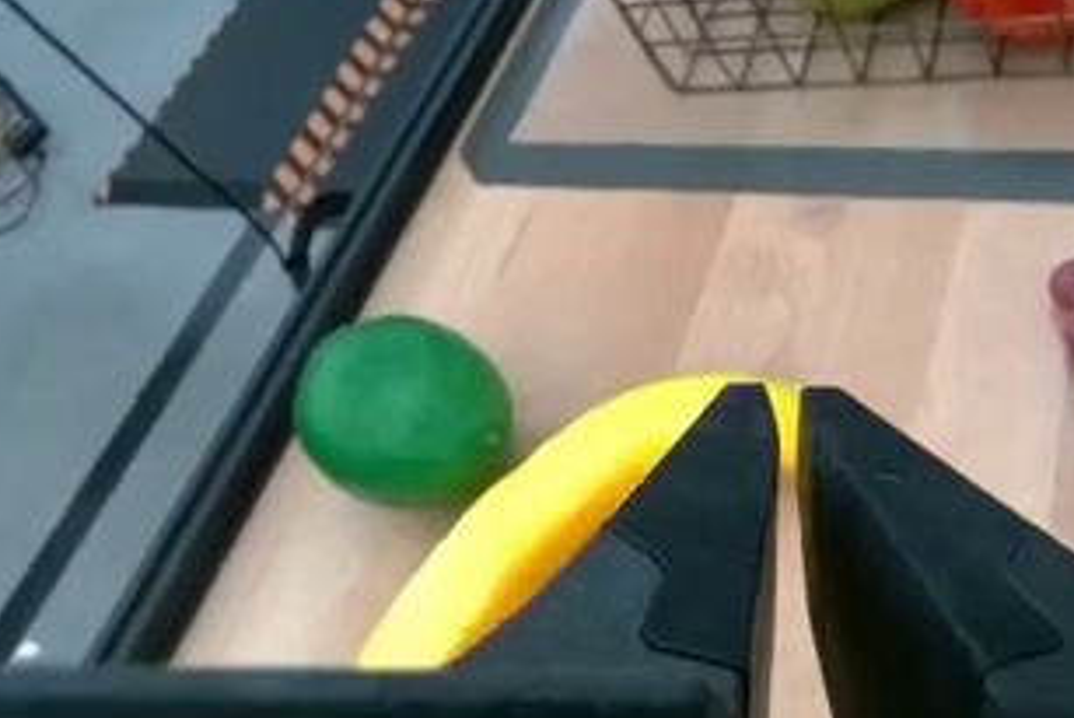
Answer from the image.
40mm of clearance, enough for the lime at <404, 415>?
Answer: no
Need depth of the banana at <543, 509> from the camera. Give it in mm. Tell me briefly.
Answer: Maybe 367mm.
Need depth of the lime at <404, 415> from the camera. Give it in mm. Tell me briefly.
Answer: About 380mm from the camera.
